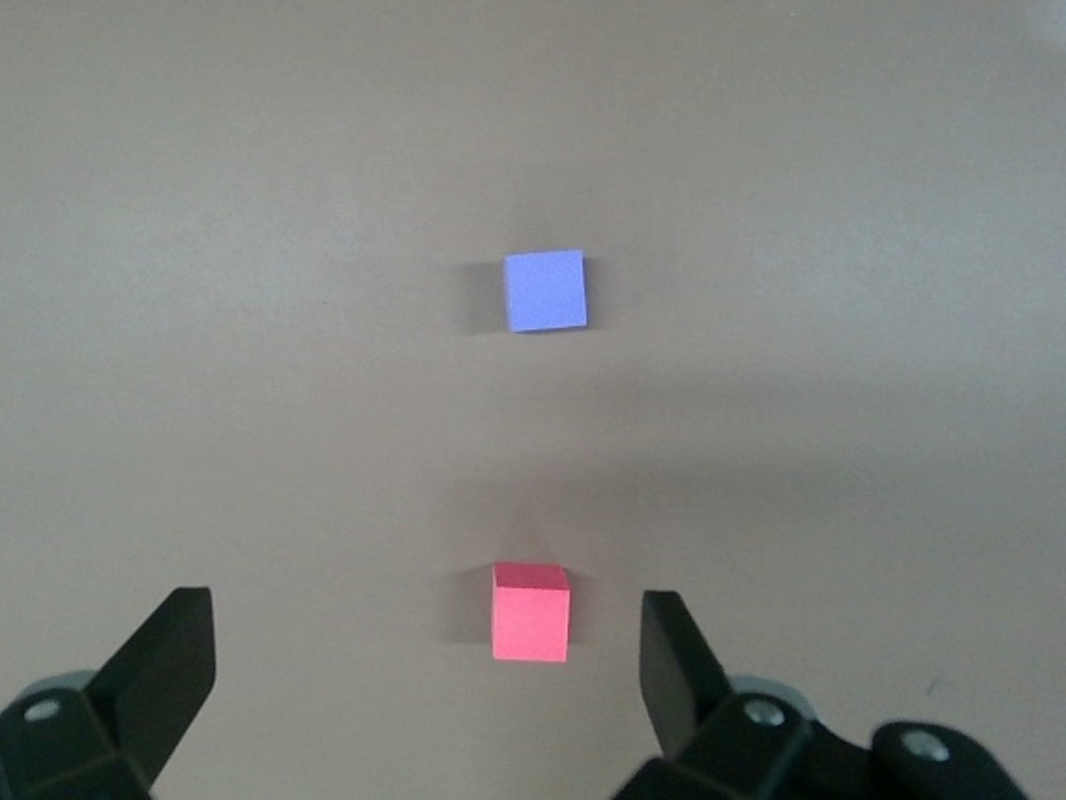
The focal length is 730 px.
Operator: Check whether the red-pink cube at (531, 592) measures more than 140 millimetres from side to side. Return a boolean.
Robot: false
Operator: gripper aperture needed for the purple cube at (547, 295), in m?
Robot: roughly 0.061 metres
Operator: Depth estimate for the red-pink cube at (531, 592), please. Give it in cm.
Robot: roughly 59.7 centimetres
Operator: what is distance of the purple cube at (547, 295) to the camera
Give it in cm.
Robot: roughly 57.9 centimetres
